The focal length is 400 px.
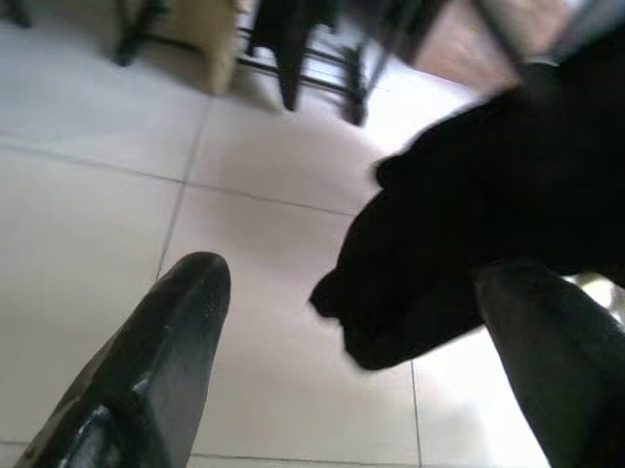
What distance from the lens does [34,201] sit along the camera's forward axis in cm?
82.0

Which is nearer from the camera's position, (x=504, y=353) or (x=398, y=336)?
(x=504, y=353)

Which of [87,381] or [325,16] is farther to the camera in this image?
[325,16]

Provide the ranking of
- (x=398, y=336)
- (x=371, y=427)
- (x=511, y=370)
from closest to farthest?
1. (x=511, y=370)
2. (x=398, y=336)
3. (x=371, y=427)

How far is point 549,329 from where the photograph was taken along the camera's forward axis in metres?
0.07

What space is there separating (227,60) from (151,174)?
0.34m

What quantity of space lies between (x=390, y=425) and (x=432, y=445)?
0.10m

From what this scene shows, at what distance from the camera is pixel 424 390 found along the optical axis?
0.86 meters

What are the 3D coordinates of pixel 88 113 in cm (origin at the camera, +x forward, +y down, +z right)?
(91.9, -30.3, -53.5)

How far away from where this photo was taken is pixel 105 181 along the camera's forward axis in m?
0.87

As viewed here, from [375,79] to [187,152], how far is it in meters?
0.55

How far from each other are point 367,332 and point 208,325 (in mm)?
237

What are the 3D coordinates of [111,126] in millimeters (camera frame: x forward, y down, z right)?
(921, -272, -480)

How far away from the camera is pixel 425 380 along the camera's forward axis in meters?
0.88

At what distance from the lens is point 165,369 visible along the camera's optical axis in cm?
6.2

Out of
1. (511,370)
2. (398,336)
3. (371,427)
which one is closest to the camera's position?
(511,370)

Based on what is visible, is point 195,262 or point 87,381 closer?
point 87,381

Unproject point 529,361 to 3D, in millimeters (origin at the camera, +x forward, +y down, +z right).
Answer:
(77, 24, 43)

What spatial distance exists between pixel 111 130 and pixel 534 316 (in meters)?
1.03

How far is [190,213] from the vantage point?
889 mm

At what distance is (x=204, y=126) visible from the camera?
1.00m

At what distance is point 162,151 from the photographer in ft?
3.06

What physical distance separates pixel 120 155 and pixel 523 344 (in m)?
0.98
